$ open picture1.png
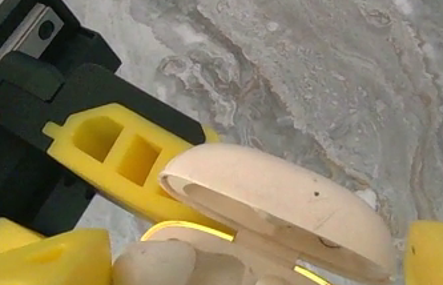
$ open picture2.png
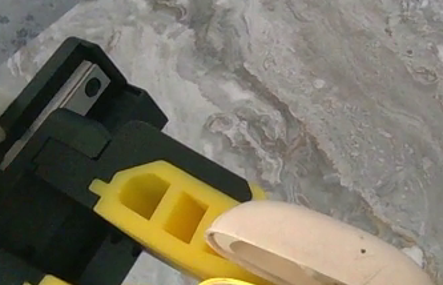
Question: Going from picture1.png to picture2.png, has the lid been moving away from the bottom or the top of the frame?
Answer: the top

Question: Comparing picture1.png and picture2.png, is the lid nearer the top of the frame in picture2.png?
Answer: no

